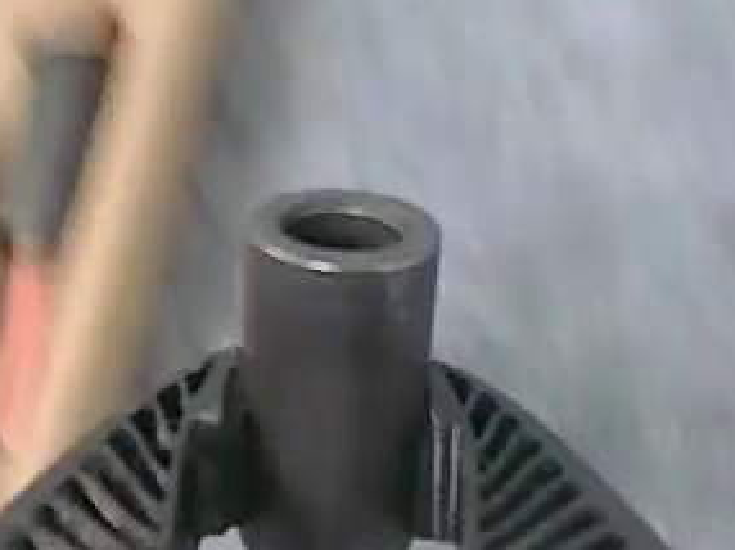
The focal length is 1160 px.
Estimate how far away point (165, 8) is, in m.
0.178
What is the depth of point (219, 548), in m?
0.185
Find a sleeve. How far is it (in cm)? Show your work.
Location: (337, 386)
Endpoints: (243, 381), (430, 391)
Apparent size = sqrt((430 - 243)^2 + (391 - 381)^2) = 187 px
Actual size: about 1.8 cm
Depth = focal length * actual size / apparent size = 1160 * 1.8 / 187 = 11.2 cm
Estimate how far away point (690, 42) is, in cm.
23.6
